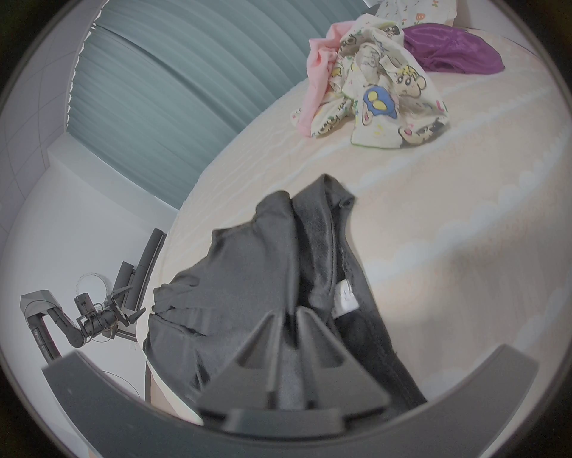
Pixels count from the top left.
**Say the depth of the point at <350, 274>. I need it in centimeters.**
9.8

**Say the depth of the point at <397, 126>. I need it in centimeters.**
10.1

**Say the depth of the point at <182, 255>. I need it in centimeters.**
40.0

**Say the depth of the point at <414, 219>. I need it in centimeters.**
8.5

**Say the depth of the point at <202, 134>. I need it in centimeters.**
134.5

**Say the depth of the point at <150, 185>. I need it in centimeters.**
178.7

